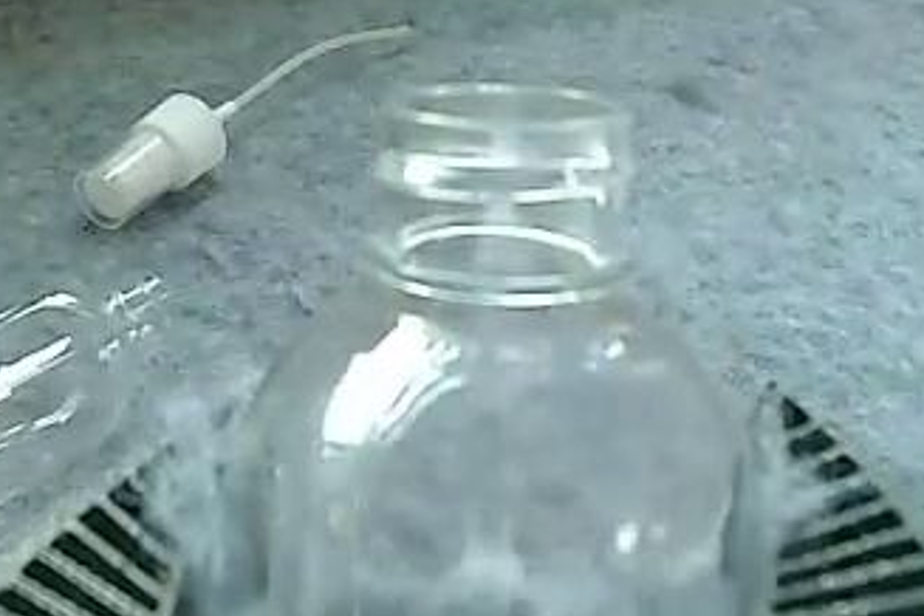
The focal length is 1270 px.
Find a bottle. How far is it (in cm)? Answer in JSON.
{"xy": [490, 589], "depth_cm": 10.6}
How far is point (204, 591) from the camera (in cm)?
11.3
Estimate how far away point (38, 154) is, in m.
0.357
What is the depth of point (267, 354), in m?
0.302
